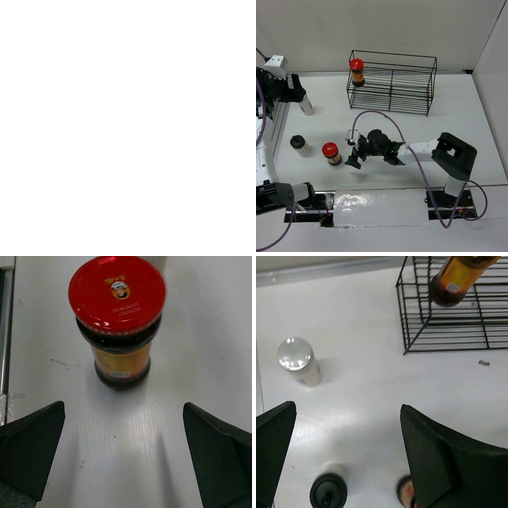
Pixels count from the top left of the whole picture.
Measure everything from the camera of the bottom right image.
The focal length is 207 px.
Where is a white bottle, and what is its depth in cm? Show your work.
Location: (329, 487)
Opposite edges: (312, 485), (347, 485)
Size in pixels = 347 − 312 = 35 px
True size ≈ 5.8 cm
Depth = focal length × true size / size in pixels = 207 × 5.8 / 35 = 34.3 cm
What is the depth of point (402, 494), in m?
0.39
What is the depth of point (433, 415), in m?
0.48
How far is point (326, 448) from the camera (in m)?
0.45
